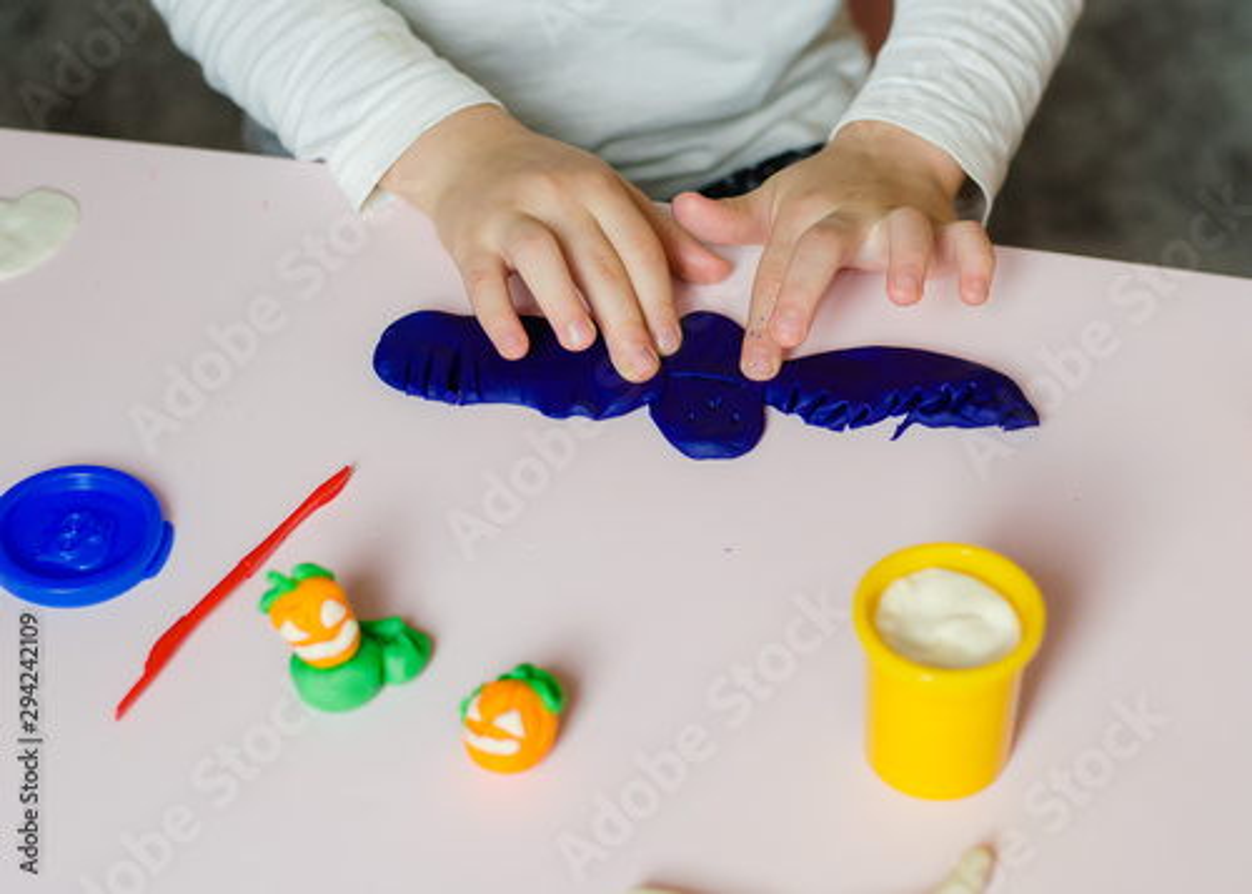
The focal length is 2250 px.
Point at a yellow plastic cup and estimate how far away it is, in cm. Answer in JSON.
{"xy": [945, 702], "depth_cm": 67.3}
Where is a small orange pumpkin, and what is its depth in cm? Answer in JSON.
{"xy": [512, 719], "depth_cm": 70.9}
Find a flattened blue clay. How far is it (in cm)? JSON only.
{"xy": [699, 381], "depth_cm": 83.4}
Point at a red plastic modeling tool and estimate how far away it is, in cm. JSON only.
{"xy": [231, 584], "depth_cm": 77.3}
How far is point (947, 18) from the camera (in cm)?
98.5
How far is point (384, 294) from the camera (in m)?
0.876
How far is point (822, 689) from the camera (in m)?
0.736
